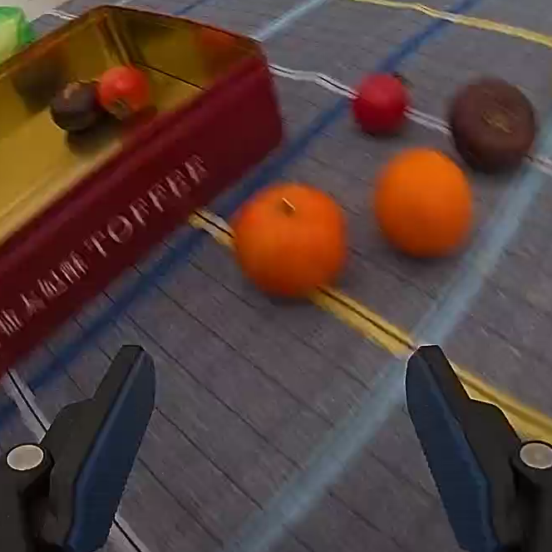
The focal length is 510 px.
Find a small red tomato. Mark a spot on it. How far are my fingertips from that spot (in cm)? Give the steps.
Where the fingertips would meet: pixel (281, 365), depth ≈ 12.9 cm
Small red tomato: pixel (381, 103), depth ≈ 22.6 cm
Ahead = object depth − fingertip depth = 22.6 − 12.9 = 9.7 cm
Right of the fingertips ≈ 4.6 cm
Down from the fingertips ≈ -9.2 cm
Distance = √(ahead² + right² + down²) = √(9.7² + 4.6² + (-9.2)²) = 14.1 cm
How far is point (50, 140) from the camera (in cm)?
30.0
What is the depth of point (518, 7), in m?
0.311
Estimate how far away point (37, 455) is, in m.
0.072
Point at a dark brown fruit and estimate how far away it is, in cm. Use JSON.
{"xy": [491, 118], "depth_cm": 19.8}
